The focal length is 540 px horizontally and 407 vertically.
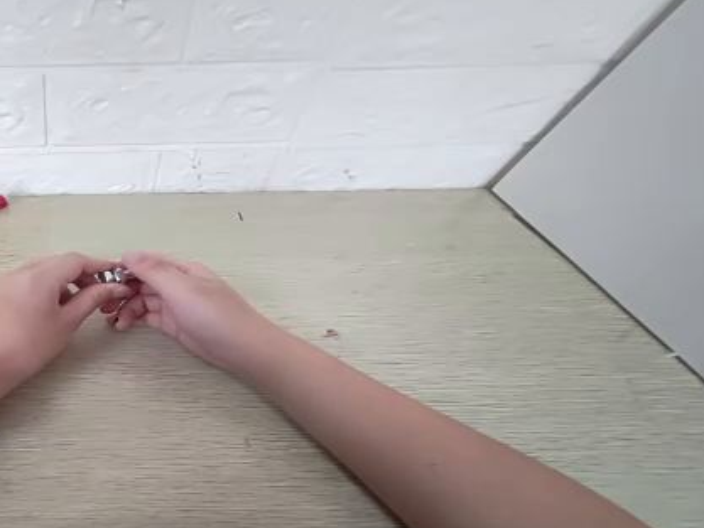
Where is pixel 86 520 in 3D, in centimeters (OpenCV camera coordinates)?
(-11.2, 16.7, 22.8)

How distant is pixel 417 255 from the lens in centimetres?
52.6

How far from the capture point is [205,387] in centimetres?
33.2

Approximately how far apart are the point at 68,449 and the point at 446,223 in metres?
0.42

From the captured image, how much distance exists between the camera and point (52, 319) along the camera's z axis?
0.26 metres

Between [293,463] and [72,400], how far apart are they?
134 millimetres

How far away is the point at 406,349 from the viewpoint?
0.43 meters

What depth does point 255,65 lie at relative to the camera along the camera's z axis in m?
0.45

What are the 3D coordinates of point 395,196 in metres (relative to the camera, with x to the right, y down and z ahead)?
(0.032, -0.079, 0.615)

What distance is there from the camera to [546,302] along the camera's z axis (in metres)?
0.52

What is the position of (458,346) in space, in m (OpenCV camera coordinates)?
(0.067, 0.076, 0.446)

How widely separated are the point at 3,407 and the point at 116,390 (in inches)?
2.84

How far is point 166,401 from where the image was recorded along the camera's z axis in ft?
1.02

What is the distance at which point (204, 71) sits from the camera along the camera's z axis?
0.43 metres

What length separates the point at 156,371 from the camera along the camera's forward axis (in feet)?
1.08
